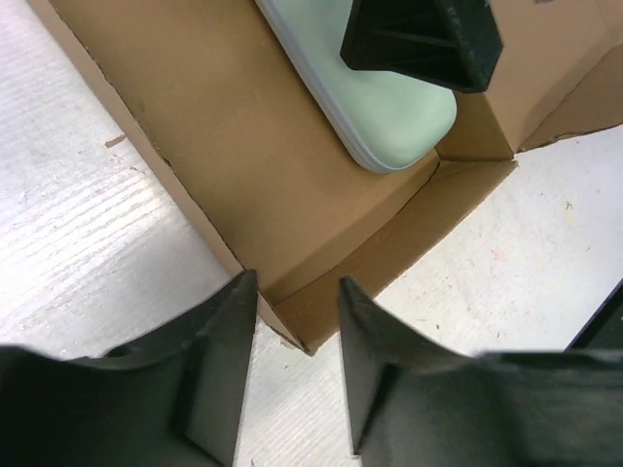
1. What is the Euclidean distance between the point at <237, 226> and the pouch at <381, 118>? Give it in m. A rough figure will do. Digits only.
0.11
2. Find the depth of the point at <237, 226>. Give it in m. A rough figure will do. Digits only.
0.23
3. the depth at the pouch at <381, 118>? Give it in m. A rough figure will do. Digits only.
0.22
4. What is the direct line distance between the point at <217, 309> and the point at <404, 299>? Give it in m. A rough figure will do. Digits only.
0.20
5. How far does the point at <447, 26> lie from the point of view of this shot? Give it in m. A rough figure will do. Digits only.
0.13
